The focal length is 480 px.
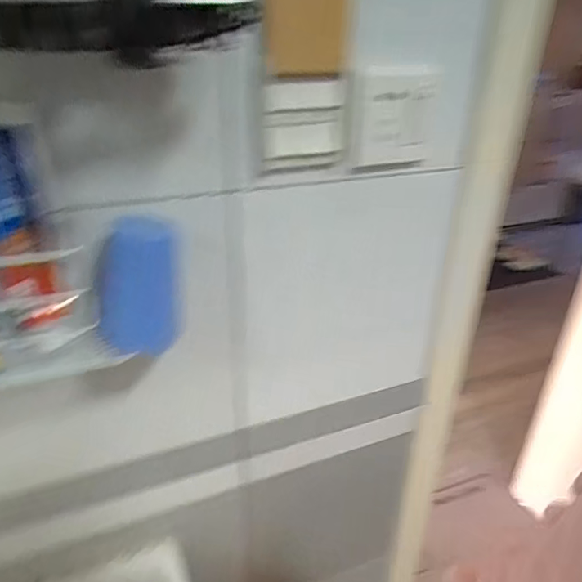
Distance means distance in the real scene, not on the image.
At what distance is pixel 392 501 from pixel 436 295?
369mm

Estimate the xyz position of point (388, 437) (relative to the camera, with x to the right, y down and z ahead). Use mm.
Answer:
(145, 218, 718)

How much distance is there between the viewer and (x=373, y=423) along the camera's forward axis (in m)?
0.690

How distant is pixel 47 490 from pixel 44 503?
0.72 inches

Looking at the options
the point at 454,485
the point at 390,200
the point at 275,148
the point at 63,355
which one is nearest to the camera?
the point at 63,355

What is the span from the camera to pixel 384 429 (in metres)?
0.706

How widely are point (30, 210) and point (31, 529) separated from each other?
0.377m

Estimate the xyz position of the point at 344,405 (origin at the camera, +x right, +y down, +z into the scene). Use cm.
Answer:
(7.2, 15.2, 64.6)

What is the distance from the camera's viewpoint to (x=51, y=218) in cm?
38.1

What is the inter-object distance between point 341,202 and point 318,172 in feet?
0.195

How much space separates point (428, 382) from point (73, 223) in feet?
1.679

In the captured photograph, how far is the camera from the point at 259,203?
1.547ft

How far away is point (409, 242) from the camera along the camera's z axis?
600 millimetres

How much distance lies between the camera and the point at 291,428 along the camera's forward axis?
2.052 feet

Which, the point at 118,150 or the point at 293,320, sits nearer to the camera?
the point at 118,150

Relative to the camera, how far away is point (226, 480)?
24.59 inches

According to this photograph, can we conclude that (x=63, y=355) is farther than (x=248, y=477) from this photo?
No

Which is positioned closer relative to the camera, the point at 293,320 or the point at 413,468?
the point at 293,320

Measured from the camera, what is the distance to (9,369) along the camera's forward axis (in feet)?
1.231

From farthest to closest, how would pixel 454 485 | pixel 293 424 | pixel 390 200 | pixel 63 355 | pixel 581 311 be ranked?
pixel 454 485
pixel 581 311
pixel 293 424
pixel 390 200
pixel 63 355

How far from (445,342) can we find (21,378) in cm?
51.6

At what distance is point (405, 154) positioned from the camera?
0.493m

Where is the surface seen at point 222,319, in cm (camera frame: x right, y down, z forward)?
(-7.4, 3.1, 52.5)
